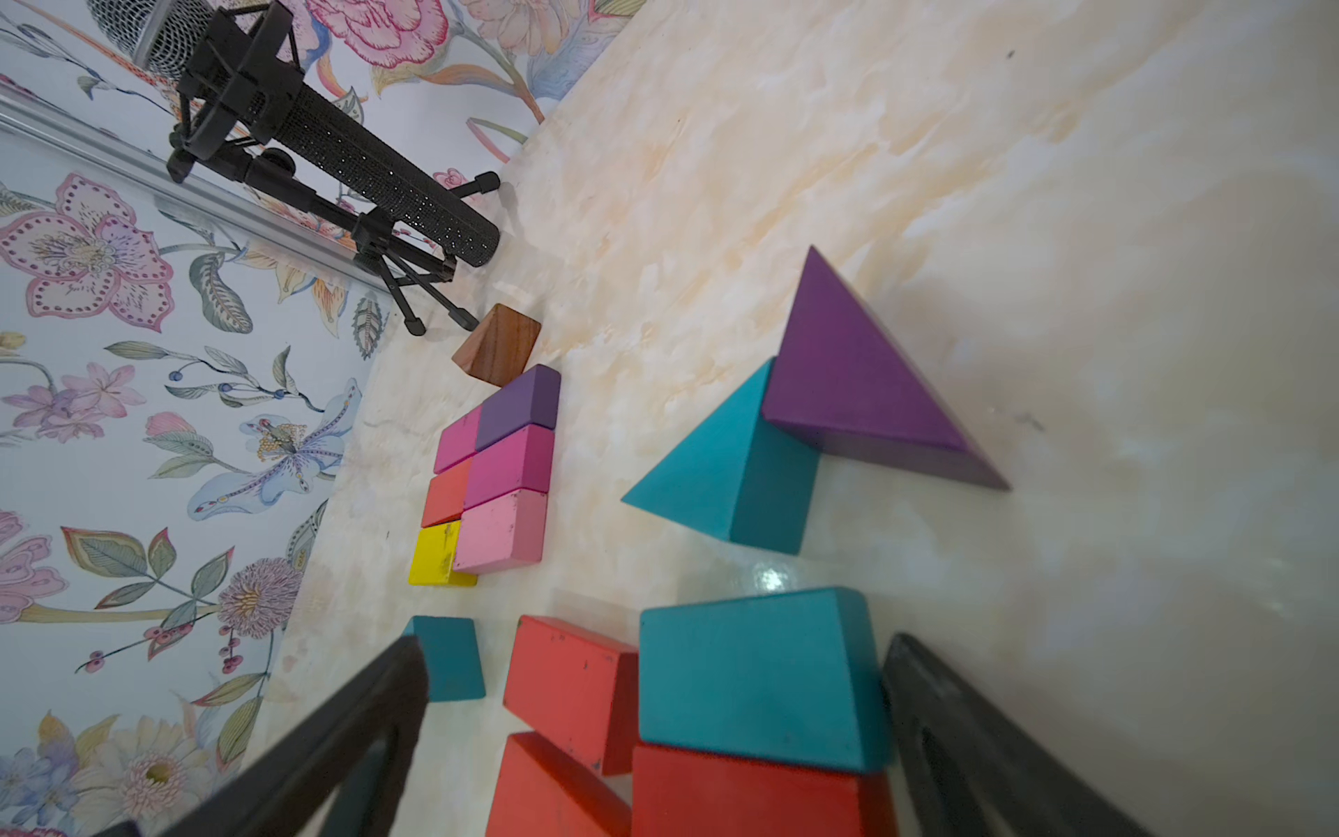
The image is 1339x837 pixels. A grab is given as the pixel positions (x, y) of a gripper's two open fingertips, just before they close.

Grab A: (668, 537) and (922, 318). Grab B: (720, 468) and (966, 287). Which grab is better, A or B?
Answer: A

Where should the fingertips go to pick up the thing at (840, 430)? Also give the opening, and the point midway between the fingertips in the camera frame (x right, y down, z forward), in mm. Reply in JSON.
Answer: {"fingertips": [[762, 594], [876, 259]], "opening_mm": 86, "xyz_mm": [43, 5, 121]}

